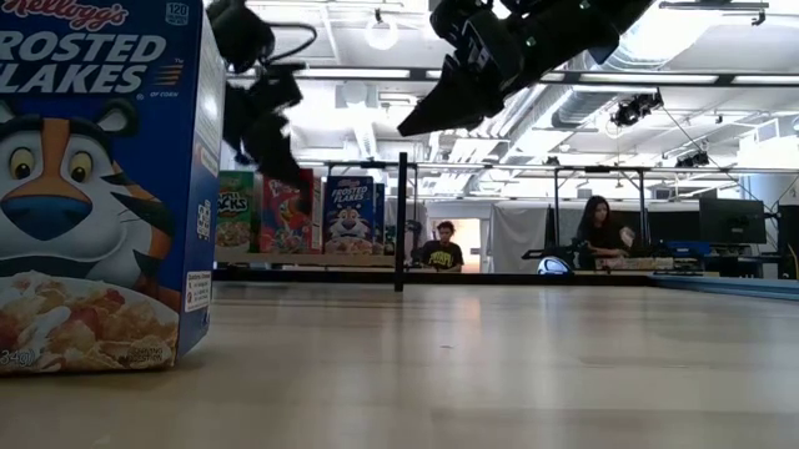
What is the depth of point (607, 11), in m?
0.386
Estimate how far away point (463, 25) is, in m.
0.302
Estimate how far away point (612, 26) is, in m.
0.370
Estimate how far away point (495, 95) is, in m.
0.325
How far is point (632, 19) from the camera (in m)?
0.391
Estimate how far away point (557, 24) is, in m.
0.362
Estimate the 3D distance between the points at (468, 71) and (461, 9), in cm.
5.7
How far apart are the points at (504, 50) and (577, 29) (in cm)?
11.5
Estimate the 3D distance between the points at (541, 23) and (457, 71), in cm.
9.1
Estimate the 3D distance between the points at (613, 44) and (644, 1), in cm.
4.4
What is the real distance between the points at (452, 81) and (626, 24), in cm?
18.7
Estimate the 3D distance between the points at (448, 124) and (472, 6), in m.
0.103
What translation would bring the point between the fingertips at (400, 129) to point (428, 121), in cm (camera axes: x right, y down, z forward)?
2.7, -0.4, -1.3
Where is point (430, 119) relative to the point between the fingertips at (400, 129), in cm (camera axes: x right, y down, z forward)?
2.8, -0.6, -1.4
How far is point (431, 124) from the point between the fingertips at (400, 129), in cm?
3.2
